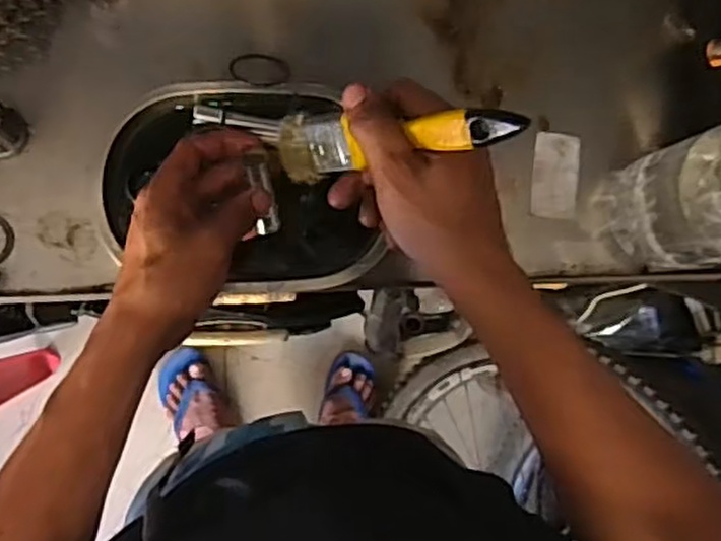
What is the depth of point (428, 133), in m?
0.433
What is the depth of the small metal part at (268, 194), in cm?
52.3
